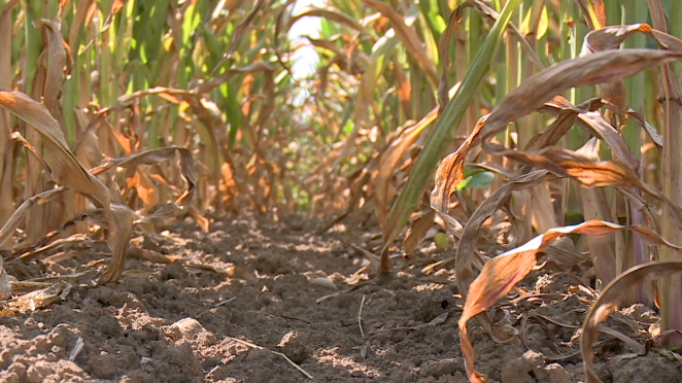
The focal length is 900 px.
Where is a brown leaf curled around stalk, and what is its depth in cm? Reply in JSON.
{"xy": [45, 128], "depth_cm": 91.4}
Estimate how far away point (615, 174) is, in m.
0.73
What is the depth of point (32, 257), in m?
1.23
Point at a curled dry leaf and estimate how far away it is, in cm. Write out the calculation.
Position in the image: (521, 267)
Edges: (459, 318), (649, 228)
Apparent size = sqrt((649 - 459)^2 + (318 - 228)^2) = 210 px
Actual size: about 17.5 cm
Distance = focal length * actual size / apparent size = 900 * 17.5 / 210 = 75.0 cm
